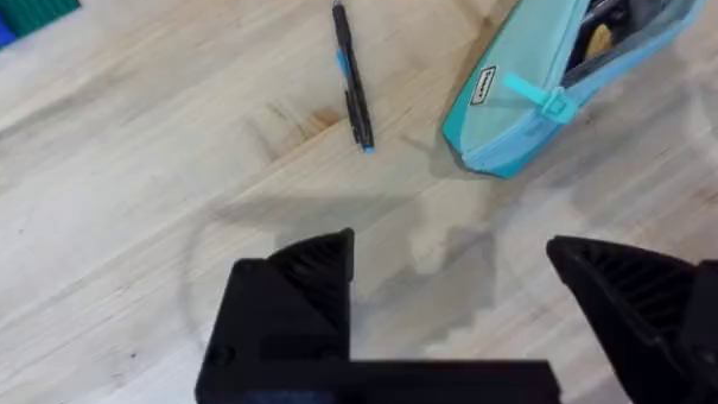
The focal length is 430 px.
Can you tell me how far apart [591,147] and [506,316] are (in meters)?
0.17

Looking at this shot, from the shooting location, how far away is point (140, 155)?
0.36 metres

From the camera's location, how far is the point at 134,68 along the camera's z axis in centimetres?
36.7

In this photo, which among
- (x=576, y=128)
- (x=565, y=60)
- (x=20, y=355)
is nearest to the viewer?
(x=565, y=60)

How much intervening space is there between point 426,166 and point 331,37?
5.61 inches

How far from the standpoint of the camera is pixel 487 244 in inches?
15.21

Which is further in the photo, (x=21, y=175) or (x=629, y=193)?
(x=629, y=193)

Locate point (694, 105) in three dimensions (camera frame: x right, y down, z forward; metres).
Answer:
(0.320, -0.092, 0.418)

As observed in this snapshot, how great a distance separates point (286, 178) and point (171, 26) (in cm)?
16.4

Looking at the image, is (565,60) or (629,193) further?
(629,193)

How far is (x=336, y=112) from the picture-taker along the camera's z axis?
0.38 m

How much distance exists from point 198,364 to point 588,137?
0.40 metres

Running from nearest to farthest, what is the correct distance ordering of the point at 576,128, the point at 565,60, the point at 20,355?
the point at 565,60 < the point at 20,355 < the point at 576,128

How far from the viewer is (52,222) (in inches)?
13.76

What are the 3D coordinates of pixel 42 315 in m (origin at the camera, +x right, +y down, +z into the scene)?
(-0.255, 0.091, 0.343)

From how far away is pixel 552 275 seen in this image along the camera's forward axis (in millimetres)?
391

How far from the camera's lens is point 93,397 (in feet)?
1.12

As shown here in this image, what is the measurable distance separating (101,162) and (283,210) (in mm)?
155

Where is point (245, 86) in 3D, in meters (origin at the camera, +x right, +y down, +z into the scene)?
(-0.099, -0.100, 0.375)

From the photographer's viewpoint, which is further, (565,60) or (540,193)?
(540,193)

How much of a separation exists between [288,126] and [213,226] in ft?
0.35

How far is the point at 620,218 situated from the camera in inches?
15.82

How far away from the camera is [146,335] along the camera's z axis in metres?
0.35
